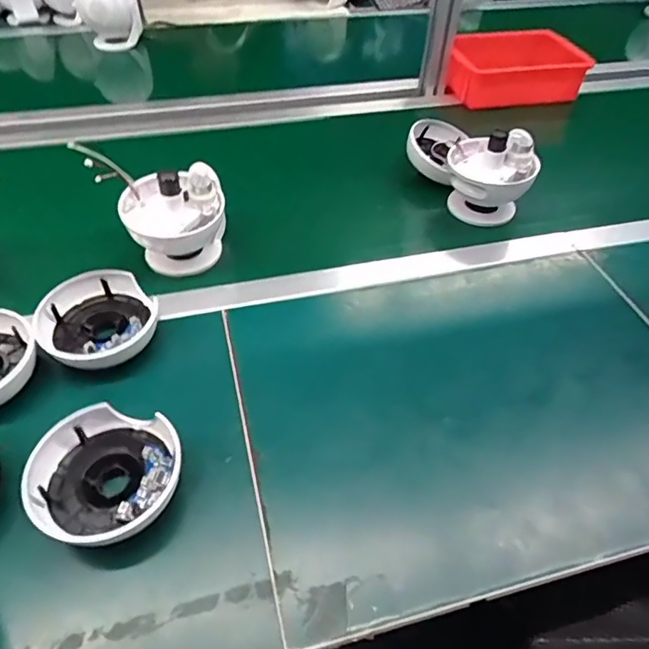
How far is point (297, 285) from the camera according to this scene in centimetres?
62.1

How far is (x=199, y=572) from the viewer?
0.478 m

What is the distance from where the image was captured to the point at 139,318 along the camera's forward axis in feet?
1.803

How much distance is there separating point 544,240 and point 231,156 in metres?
0.617

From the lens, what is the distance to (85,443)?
1.503 feet

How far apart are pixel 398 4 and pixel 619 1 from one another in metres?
0.657

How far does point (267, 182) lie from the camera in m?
1.080

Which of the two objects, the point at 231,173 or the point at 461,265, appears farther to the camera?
the point at 231,173

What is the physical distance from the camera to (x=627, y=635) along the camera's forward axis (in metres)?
0.439

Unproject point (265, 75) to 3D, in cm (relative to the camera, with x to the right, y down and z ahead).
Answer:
(-16.6, -70.4, 148.5)

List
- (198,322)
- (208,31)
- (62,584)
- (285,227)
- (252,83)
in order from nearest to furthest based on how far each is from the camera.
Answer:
(62,584), (198,322), (285,227), (208,31), (252,83)

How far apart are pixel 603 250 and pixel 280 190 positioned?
0.641m

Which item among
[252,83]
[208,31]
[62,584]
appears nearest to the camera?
[62,584]

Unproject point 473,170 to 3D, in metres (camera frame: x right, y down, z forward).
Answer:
(0.195, -0.202, 0.688)

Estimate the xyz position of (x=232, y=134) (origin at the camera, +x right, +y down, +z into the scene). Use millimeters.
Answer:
(-169, -348, 963)

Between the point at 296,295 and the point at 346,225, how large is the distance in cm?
59.1

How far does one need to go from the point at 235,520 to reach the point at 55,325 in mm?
273

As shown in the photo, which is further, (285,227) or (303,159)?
(285,227)

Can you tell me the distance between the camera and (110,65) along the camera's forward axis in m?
1.120

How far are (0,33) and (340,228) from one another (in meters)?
0.829

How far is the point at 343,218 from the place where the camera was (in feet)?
3.757

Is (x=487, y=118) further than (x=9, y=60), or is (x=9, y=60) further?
(x=9, y=60)

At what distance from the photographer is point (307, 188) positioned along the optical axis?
3.563 ft
